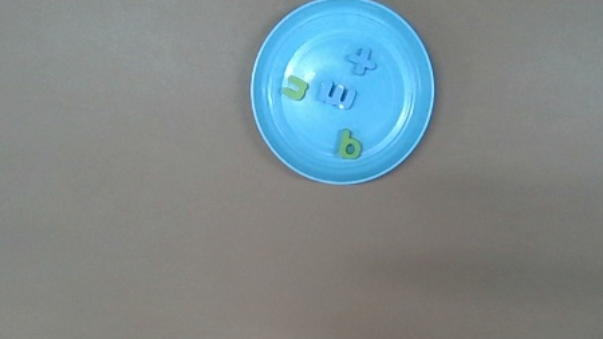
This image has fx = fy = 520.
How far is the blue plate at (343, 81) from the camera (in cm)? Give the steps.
Actual span: about 19.9 cm
Opposite edges: (277, 155), (408, 24)
Span in the image = sqrt((408 - 277)^2 + (155 - 24)^2) = 185 px
Depth = focal length * actual span / span in the image = 520 * 19.9 / 185 = 55.9 cm
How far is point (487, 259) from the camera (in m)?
0.633
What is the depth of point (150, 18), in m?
0.574
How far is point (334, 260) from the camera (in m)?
0.635
